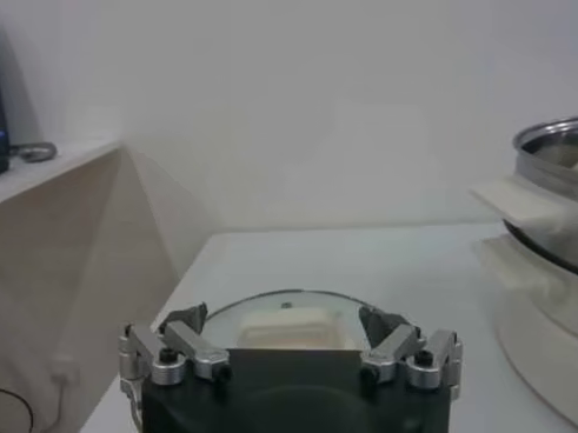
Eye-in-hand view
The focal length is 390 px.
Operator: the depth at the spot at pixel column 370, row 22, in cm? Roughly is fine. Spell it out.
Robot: sixty-two centimetres
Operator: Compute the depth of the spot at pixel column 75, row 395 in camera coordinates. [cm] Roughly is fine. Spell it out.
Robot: one hundred one centimetres
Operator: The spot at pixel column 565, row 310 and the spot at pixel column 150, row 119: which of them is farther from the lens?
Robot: the spot at pixel column 150, row 119
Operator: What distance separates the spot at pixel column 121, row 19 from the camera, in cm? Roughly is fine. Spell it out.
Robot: sixty-six centimetres
